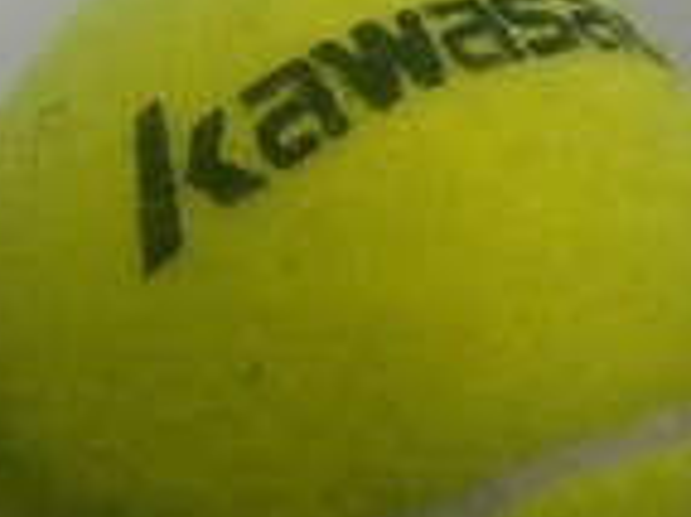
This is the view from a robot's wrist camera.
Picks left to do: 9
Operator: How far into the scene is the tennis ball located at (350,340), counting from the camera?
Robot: 2.5 inches
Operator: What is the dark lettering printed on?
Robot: The dark lettering is on the fuzzy surface of a tennis ball.
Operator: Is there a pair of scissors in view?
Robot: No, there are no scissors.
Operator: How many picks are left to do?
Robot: There are 9 picks left to do.
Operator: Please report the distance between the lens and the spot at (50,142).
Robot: 2.8 inches
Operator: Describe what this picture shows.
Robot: It is a close-up of a fuzzy yellow-green tennis ball with dark lettering and a pale seam.
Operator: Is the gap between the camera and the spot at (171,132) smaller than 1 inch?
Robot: no
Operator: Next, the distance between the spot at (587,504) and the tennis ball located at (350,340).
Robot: 0.7 inches
